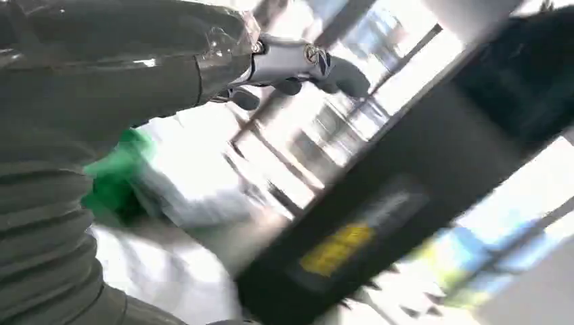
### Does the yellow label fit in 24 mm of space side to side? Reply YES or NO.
NO

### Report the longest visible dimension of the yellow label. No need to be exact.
Roughly 101 mm

